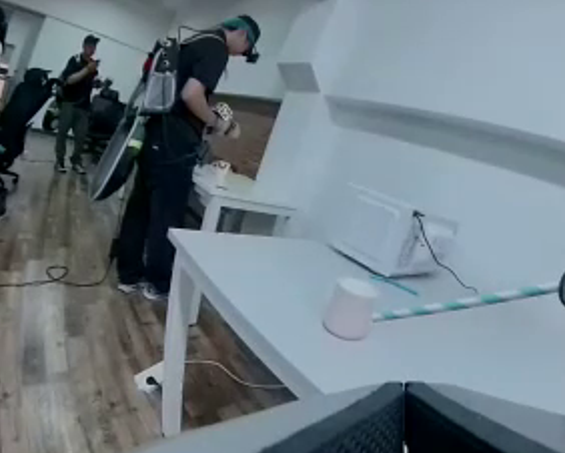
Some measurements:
Q: How far is the spot at (397, 55) to the spot at (121, 275) in m? Tell me briefly.
A: approx 2.04 m
Q: Determine whether the spot at (121, 275) or the spot at (483, 25) is closer to the camera. Answer in a sentence.
A: I'd say the spot at (483, 25).
Q: Let me know the depth of the spot at (365, 371). [m] Tell me briefly.
A: Depth: 0.43 m.
Q: Figure out whether the spot at (287, 1) or the spot at (191, 315) is nearer the camera. Answer in a sentence.
A: I'd say the spot at (191, 315).
Q: How much distance separates the camera from the spot at (397, 55) in m? Answer in a sentence.
A: The depth is 1.51 m.
Q: Can you tell how far the spot at (325, 271) is from the camera in m? Tell me briefly.
A: 0.86 m.
Q: Let me check the distance from the spot at (365, 371) to the spot at (191, 315). [m] Answer in a sentence.
A: My estimate is 1.44 m.
Q: What's the straight distance from the spot at (287, 1) over to the spot at (483, 25) in m? Tell me briefly.
A: About 2.21 m.
